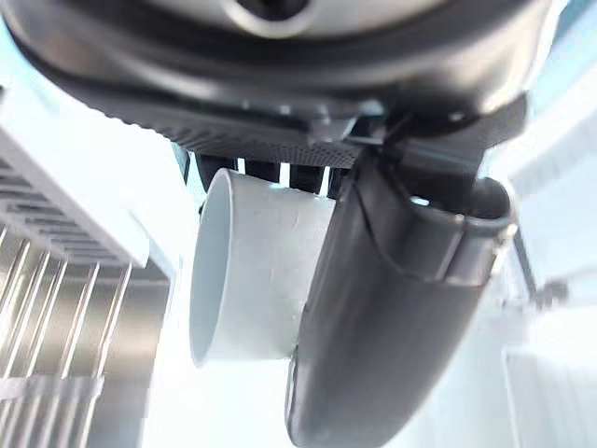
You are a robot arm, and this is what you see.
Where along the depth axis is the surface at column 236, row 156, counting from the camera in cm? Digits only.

8.9

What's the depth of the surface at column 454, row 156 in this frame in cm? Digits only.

5.4

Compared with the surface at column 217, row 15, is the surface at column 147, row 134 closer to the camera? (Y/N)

N.

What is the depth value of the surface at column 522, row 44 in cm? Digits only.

4.1

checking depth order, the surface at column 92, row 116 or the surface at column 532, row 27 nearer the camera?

surface at column 532, row 27

